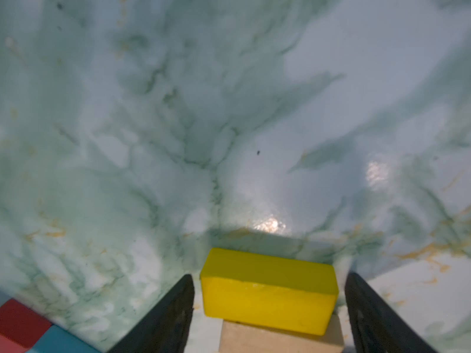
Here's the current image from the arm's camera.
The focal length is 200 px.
- How far would I have to move to get from the yellow block at (x=257, y=289) to the tan block at (x=243, y=339) in a straight line?
- 34 mm
- What is the depth value of the tan block at (x=243, y=339)?
- 95 mm
- In the real world, how long is the yellow block at (x=257, y=289)?
- 55 mm
